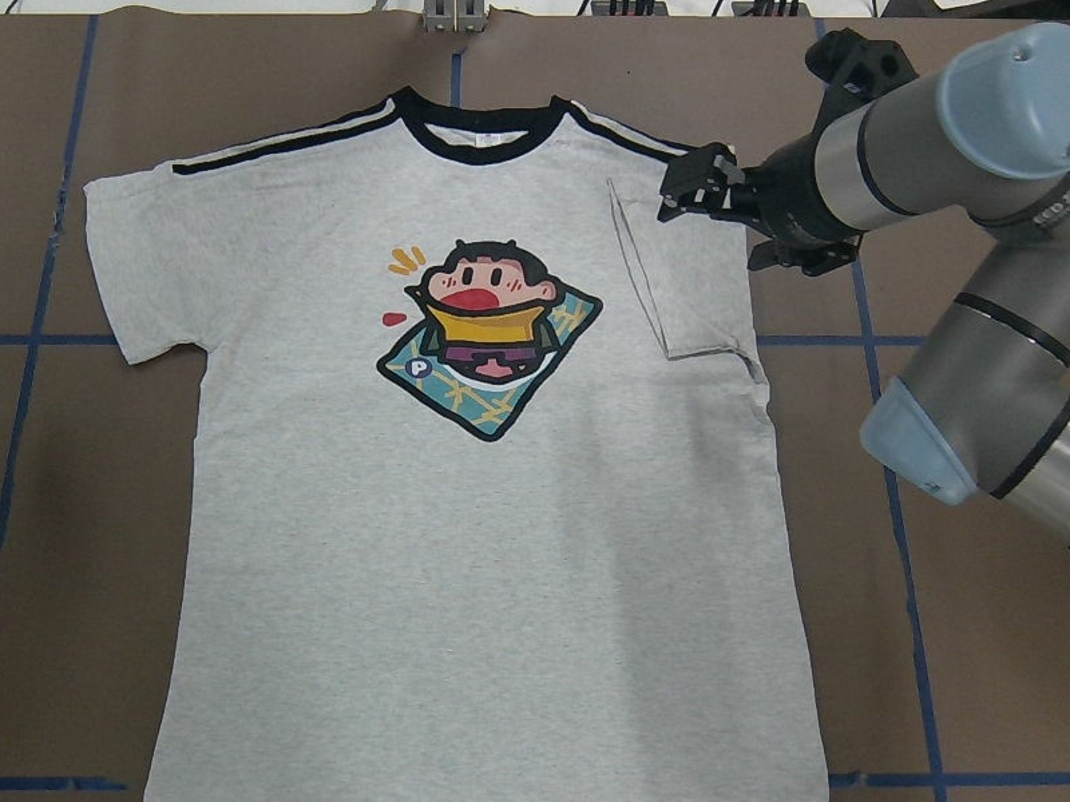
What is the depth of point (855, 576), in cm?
82.2
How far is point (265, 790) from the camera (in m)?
0.748
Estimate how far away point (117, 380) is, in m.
0.884
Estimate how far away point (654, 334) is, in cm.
90.0
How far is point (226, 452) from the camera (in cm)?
85.4
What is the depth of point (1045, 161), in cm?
47.4
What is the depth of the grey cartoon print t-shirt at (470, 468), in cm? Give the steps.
Edge pixels: (169, 499), (772, 438)
Actual size ≈ 55.1 cm
Size in the image = √((772 - 169)² + (499 - 438)²) = 606 px
Focal length ≈ 940 px
Depth = focal length · actual size / size in the image = 940 · 55.1 / 606 = 85.5 cm
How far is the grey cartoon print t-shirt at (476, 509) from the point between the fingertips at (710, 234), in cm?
30.8
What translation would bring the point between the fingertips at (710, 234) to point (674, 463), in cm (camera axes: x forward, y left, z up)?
8.0, 1.3, -19.0
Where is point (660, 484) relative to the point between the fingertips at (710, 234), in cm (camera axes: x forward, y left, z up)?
7.4, 2.8, -21.0
